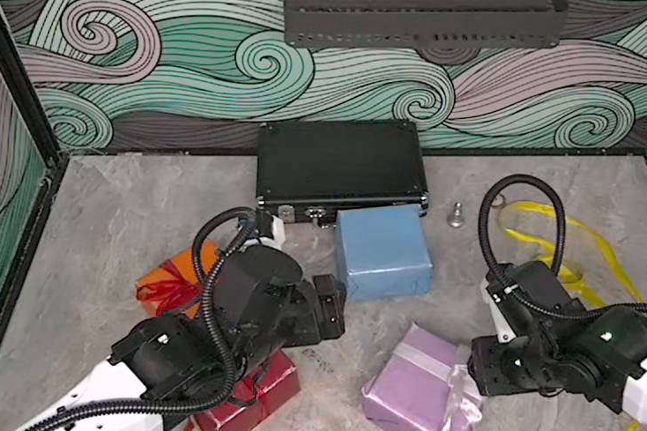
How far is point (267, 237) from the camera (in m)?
0.67
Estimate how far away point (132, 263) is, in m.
1.07
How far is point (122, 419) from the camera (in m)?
0.47
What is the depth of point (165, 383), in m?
0.50
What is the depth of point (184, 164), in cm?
122.7
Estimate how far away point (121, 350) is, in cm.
51.7
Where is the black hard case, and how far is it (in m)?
(308, 169), 1.162 m
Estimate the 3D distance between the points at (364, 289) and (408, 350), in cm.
13.5
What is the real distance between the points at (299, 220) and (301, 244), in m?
0.04
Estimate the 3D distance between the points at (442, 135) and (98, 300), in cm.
69.7
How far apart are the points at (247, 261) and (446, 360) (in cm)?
42.8
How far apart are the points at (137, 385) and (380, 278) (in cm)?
54.0
